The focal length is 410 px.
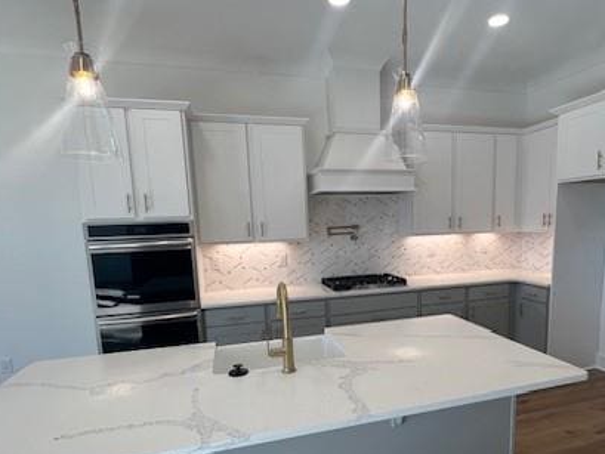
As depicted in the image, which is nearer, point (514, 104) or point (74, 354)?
point (74, 354)

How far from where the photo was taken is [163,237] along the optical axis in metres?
3.17

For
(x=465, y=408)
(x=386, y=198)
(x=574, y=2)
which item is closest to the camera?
(x=465, y=408)

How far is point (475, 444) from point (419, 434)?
0.33 meters

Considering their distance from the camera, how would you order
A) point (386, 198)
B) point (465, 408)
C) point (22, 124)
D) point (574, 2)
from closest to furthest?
point (465, 408)
point (574, 2)
point (22, 124)
point (386, 198)

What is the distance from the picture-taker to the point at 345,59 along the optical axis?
3.69 m

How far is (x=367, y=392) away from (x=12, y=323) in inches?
130

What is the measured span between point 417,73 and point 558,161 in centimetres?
157

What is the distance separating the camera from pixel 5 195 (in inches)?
138

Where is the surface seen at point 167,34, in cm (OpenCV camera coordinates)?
(-97, -140, 335)

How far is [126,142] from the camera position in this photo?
3.20 m

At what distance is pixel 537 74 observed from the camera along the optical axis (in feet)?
13.5

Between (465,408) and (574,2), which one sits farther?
(574,2)

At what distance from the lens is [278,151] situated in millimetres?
3630

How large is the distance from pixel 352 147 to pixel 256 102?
0.97m

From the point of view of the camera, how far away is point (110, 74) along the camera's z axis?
368 centimetres

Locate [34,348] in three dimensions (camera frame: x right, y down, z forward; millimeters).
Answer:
(-2188, 1027, 3540)

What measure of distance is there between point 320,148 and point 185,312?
1.95 m

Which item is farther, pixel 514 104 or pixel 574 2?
pixel 514 104

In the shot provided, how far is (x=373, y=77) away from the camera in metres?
3.81

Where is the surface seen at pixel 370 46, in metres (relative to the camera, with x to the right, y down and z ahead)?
(0.58, -1.45, 3.47)

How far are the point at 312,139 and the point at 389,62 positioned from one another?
1006mm

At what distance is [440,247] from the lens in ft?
14.1
